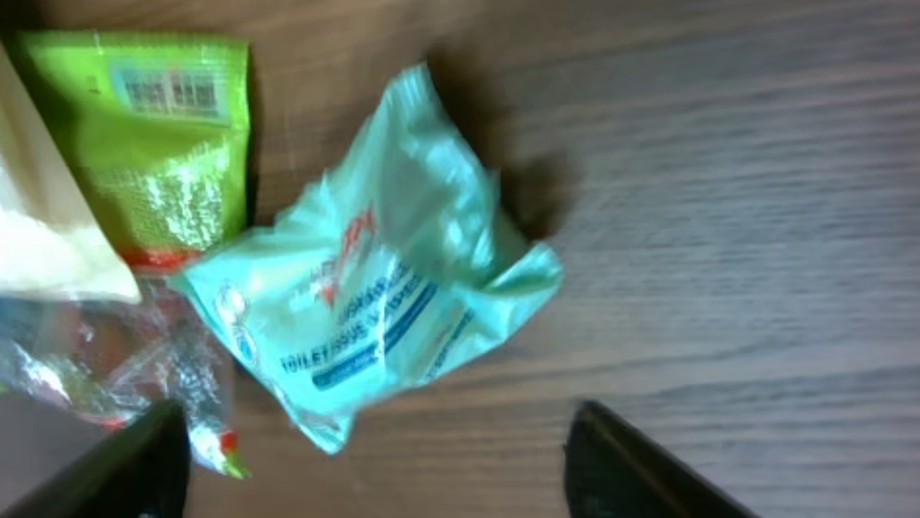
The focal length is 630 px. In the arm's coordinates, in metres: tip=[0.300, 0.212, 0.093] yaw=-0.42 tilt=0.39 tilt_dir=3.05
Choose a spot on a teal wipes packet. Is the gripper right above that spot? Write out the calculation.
Teal wipes packet: pixel (356, 295)
Spot straight below the gripper: (490, 191)
Gap right in the image ≈ -0.027 m
Gap up in the image ≈ -0.024 m
Image right, in the arm's axes = (cos(yaw), sin(yaw)) = (cos(-0.42), sin(-0.42)) = (0.913, -0.408)
Image up, in the arm's axes = (-sin(yaw), cos(yaw)) = (0.408, 0.913)
Move = gap right × image right + gap up × image up = -0.027 × (0.913, -0.408) + (-0.024) × (0.408, 0.913) = (-0.034, -0.011) m
Goal = tip + move = (0.300, 0.212) + (-0.034, -0.011) = (0.266, 0.201) m
Length of the move = √((-0.034)² + (-0.011)²) = 0.036 m
Lined up (within 0.02 m)? 0.036 ≥ 0.02, so no
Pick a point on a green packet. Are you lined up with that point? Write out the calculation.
Green packet: pixel (136, 92)
Spot straight below the gripper: (490, 191)
Gap right in the image ≈ -0.113 m
Gap up in the image ≈ 0.008 m
Image right, in the arm's axes = (cos(yaw), sin(yaw)) = (cos(-0.42), sin(-0.42)) = (0.913, -0.408)
Image up, in the arm's axes = (-sin(yaw), cos(yaw)) = (0.408, 0.913)
Move = gap right × image right + gap up × image up = -0.113 × (0.913, -0.408) + 0.008 × (0.408, 0.913) = (-0.100, 0.053) m
Goal = tip + move = (0.300, 0.212) + (-0.100, 0.053) = (0.200, 0.265) m
Length of the move = √((-0.100)² + 0.053²) = 0.113 m
Lined up (within 0.02 m)? 0.113 ≥ 0.02, so no
